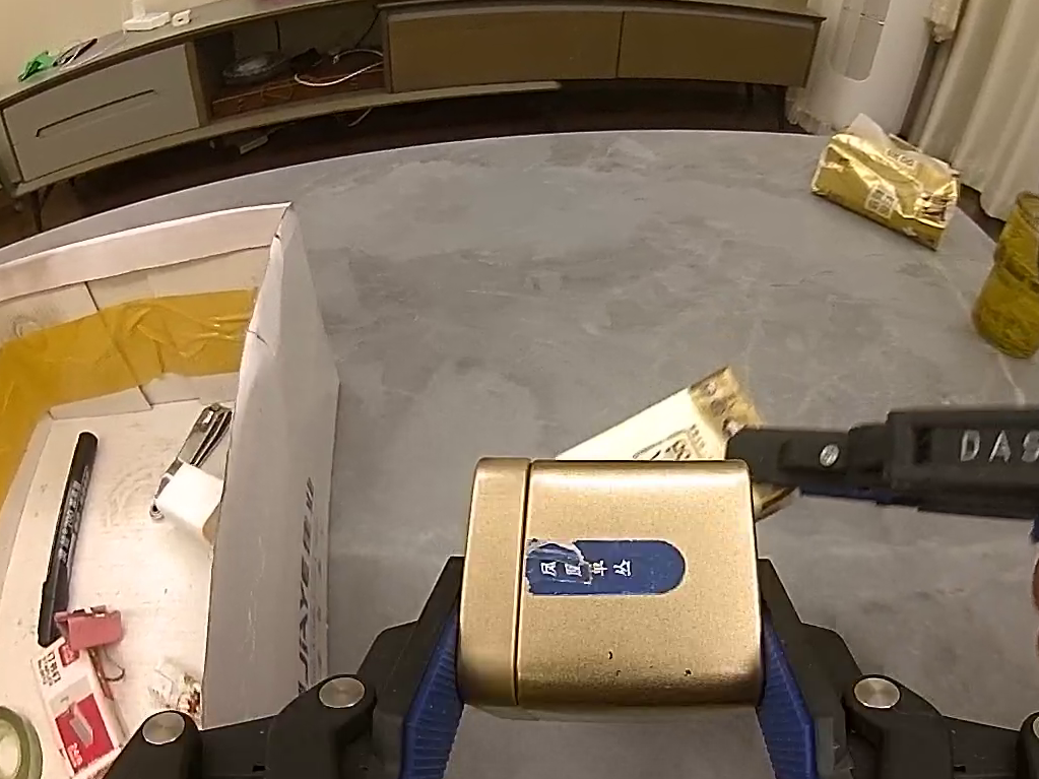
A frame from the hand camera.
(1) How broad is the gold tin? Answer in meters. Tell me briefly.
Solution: Best guess: 0.050 m.
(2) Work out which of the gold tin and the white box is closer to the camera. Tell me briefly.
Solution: It's the gold tin.
